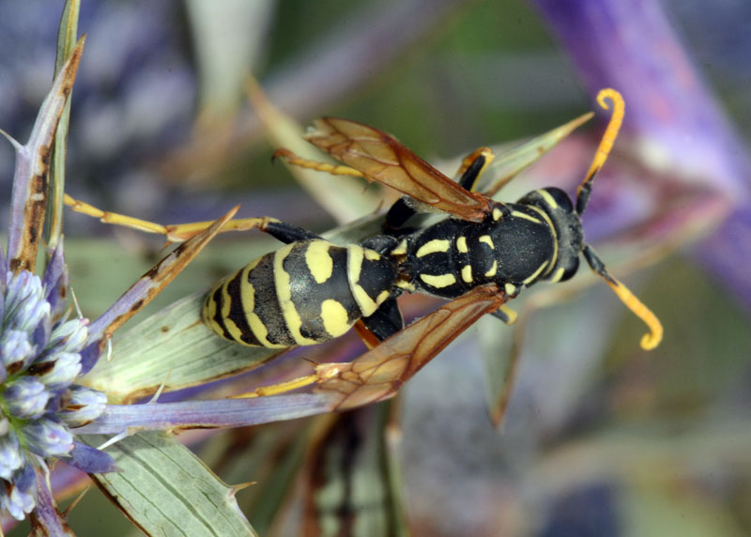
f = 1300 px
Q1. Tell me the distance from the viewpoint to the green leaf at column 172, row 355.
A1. Close to 43 millimeters.

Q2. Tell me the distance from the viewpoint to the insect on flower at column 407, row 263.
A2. Close to 52 millimeters.

